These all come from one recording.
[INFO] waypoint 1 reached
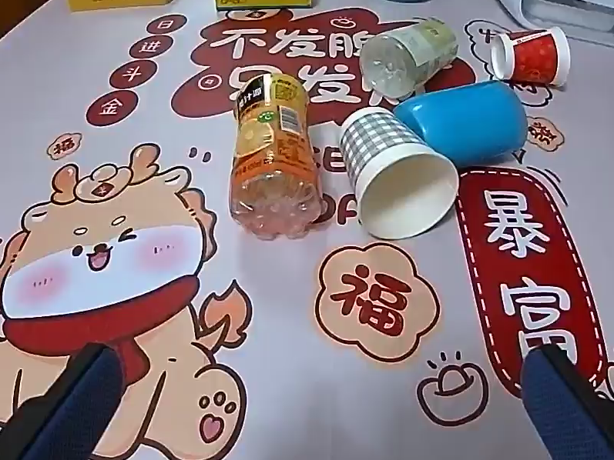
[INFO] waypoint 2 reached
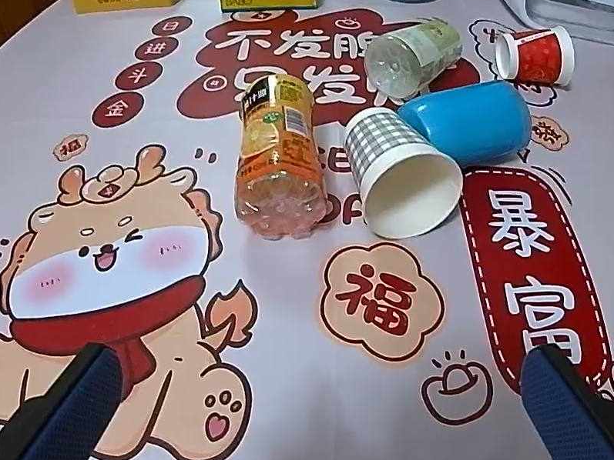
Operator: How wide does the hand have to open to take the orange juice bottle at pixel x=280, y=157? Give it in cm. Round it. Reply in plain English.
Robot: The orange juice bottle at pixel x=280, y=157: about 5 cm.
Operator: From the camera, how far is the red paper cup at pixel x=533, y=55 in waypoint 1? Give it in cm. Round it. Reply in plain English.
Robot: The camera is 46 cm from the red paper cup at pixel x=533, y=55 in waypoint 1.
